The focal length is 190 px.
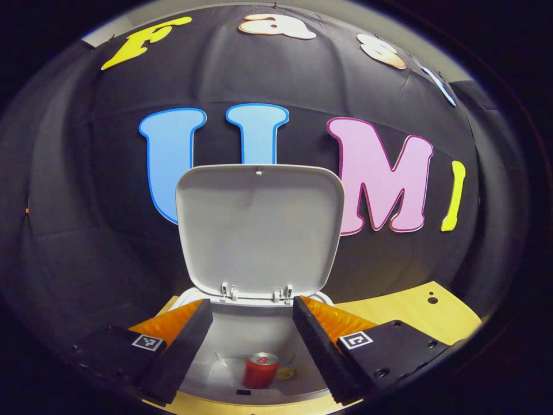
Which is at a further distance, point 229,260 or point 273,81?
point 273,81

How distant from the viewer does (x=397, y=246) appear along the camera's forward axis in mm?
470

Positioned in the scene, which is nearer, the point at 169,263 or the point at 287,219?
the point at 287,219

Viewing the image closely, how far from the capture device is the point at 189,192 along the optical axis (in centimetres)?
18.9

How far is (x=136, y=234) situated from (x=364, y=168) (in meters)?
0.612

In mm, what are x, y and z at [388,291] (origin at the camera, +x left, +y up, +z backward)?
(-447, -353, -545)

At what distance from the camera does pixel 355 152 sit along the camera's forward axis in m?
0.379

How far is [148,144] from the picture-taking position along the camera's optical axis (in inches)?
12.60

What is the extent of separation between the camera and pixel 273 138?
357 mm

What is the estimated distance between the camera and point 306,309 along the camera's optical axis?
11.3 centimetres

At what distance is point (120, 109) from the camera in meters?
0.280

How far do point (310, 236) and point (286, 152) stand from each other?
0.756 ft

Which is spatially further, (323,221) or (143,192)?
(143,192)

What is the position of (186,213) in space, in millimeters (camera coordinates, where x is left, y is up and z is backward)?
(104, -7, -195)

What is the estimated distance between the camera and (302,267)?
228mm

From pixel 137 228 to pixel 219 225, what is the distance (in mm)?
349

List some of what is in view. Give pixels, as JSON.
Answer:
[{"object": "red pop can", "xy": [261, 370]}, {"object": "white desktop bin", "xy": [252, 337]}]

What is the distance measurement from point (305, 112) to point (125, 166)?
1.470ft
